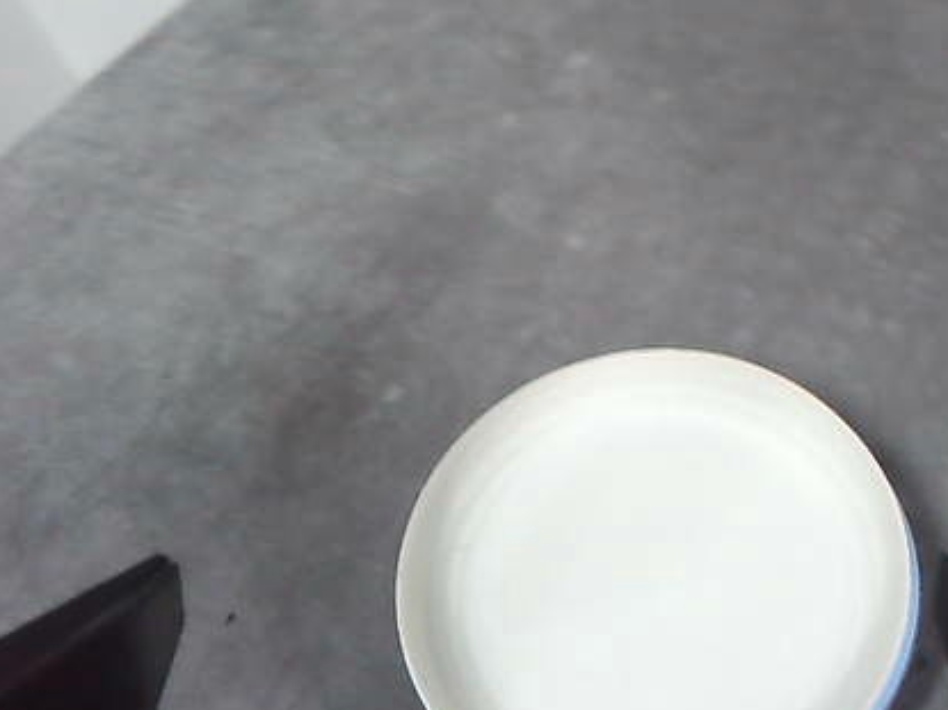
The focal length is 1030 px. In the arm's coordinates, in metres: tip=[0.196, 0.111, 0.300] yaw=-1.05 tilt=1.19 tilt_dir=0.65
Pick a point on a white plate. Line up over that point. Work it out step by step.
White plate: at (659, 581)
Going straight down, the gripper lands: below the picture
Gap right in the picture ≈ -0.036 m
Gap up in the picture ≈ 0.170 m
Picture right, in the arm's axes = (cos(yaw), sin(yaw)) = (cos(-1.05), sin(-1.05)) = (0.498, -0.867)
Picture up, in the arm's axes = (-sin(yaw), cos(yaw)) = (0.867, 0.498)
Move = gap right · picture right + gap up · picture up = -0.036 · (0.498, -0.867) + 0.170 · (0.867, 0.498) = (0.129, 0.116) m
Target = tip + move = (0.196, 0.111) + (0.129, 0.116) = (0.325, 0.227) m
Length of the move = √(0.129² + 0.116²) = 0.173 m
Lined up before the move (within 0.02 m)? 0.173 ≥ 0.02, so no
